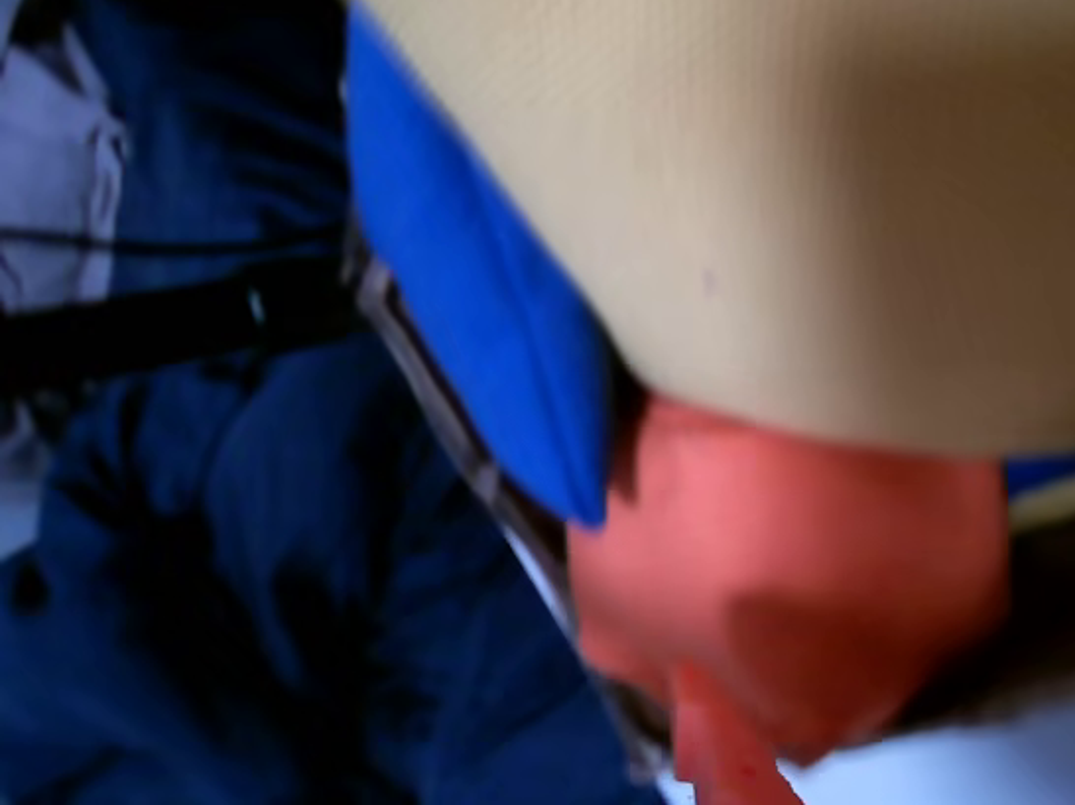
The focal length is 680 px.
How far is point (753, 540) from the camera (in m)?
0.098
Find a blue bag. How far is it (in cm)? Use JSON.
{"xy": [483, 333], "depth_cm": 10.5}
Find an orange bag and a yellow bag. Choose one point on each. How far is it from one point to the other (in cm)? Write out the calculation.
Orange bag: at (788, 589), depth ≈ 9.6 cm
Yellow bag: at (827, 136), depth ≈ 6.5 cm
Difference in the image plane ≈ 5.4 cm
Depth difference = 9.6 − 6.5 = 3.1 cm
Straight-line distance = √(difference in the image plane² + depth difference²) = √(5.4² + 3.1²) = 6.2 cm
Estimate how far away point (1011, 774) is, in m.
0.200
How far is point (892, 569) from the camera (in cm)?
9.6
